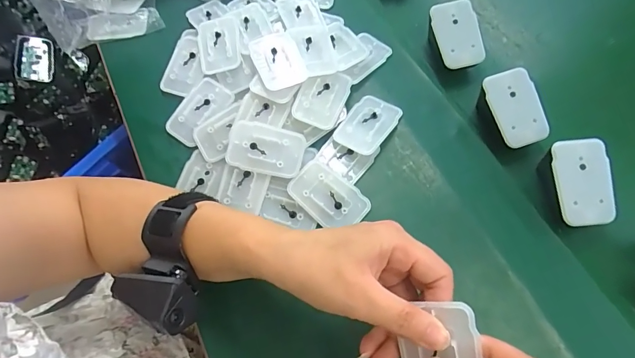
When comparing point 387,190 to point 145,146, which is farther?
point 145,146

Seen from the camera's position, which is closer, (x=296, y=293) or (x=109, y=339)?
(x=296, y=293)

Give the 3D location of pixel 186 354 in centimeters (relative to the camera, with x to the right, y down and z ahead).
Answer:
(-12.8, 17.1, 37.3)

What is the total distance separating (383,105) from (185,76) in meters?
0.208

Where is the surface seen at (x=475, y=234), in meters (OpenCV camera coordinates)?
(0.138, 0.048, 0.333)

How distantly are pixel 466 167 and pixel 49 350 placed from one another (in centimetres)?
34.2

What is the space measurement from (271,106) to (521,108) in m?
0.227

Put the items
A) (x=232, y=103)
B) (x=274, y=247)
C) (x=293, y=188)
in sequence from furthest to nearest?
(x=232, y=103)
(x=293, y=188)
(x=274, y=247)

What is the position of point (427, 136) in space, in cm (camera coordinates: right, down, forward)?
(10.4, -4.0, 35.7)

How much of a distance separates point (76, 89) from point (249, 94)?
36.7 cm

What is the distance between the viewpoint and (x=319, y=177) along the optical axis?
342mm

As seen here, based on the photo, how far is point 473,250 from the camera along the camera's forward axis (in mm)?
328

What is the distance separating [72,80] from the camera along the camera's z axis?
574 millimetres

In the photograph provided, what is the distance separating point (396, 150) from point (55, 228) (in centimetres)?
28.2

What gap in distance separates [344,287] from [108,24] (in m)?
0.403

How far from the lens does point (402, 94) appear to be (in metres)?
0.379

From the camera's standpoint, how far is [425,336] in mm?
211

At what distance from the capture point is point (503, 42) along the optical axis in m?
0.407

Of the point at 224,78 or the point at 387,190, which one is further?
the point at 224,78

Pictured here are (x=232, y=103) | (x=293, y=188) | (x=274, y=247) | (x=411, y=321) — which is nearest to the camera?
(x=411, y=321)

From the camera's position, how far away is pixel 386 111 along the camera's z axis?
14.52 inches

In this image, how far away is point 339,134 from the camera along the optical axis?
0.358 meters

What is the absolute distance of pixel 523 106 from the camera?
0.338m
